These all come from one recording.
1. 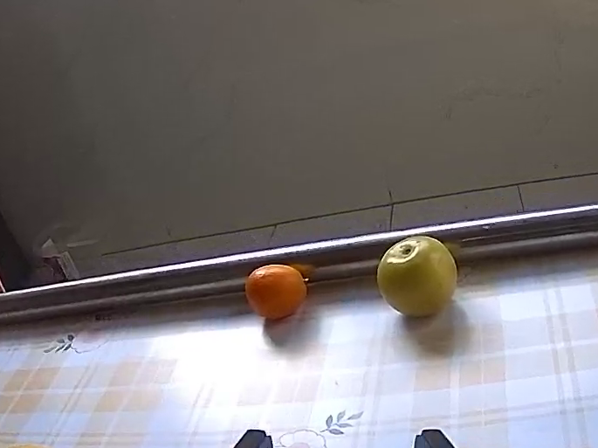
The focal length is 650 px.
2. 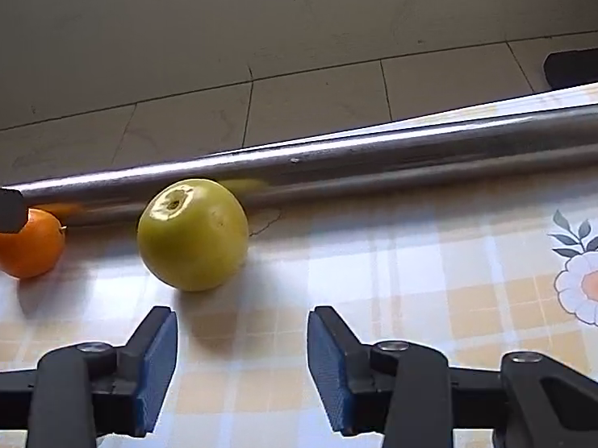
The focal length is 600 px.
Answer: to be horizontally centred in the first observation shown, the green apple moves left.
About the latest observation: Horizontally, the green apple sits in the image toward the left.
